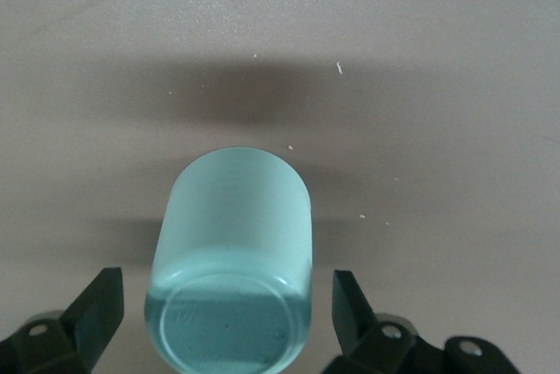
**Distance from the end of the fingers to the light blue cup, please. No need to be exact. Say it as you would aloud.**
Five centimetres.

